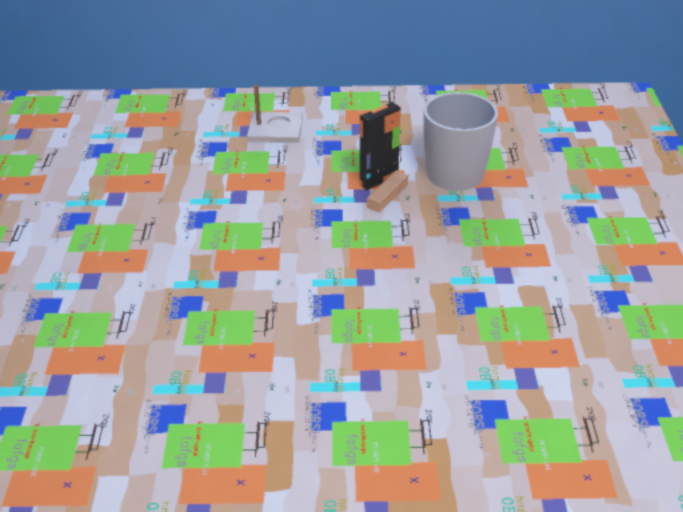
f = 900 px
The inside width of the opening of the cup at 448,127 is 82 millimeters.
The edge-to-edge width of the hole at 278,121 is 31 millimeters.
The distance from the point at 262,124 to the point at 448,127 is 258 millimeters.
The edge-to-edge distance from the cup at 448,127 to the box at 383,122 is 28 millimeters.
